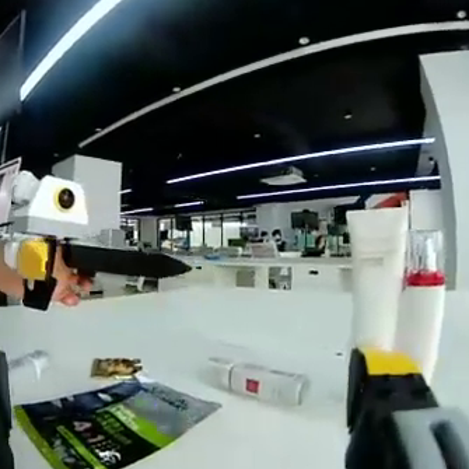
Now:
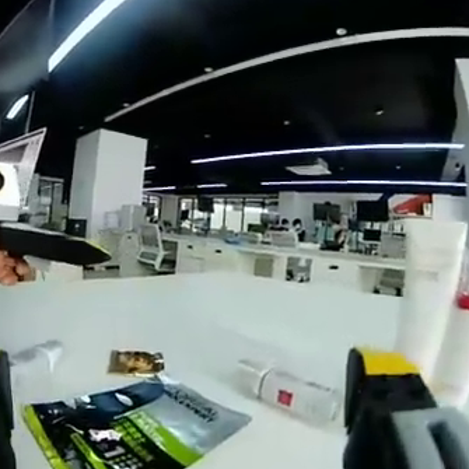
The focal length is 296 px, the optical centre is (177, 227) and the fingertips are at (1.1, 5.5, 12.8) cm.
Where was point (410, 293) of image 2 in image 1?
[358, 281]
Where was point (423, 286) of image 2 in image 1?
[369, 273]
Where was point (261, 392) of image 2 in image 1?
[231, 383]
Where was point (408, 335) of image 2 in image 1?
[360, 322]
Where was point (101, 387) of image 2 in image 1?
[84, 388]
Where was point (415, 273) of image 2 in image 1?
[359, 262]
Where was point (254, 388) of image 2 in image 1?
[223, 380]
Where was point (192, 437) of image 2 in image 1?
[166, 424]
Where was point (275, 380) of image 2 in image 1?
[242, 371]
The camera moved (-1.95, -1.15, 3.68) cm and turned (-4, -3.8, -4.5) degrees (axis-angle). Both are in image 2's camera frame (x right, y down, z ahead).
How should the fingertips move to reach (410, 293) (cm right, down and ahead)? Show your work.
Same point in image 1: (358, 281)
Lens distortion: too large to triangulate
Depth ≈ 18.1 cm
Right of the camera ≈ 19.1 cm
Down from the camera ≈ 5.4 cm
From the fingertips = (right, down, depth) − fingertips = (19.1, 5.4, 18.1) − (1.1, 5.5, 12.8) = (18.0, -0.1, 5.3) cm
Would closing now pinch that exact spot? no
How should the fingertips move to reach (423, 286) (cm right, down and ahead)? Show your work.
Same point in image 1: (369, 273)
Lens distortion: too large to triangulate
Depth ≈ 17.3 cm
Right of the camera ≈ 19.9 cm
Down from the camera ≈ 4.7 cm
From the fingertips = (right, down, depth) − fingertips = (19.9, 4.7, 17.3) − (1.1, 5.5, 12.8) = (18.8, -0.8, 4.5) cm
Would closing now pinch that exact spot? no
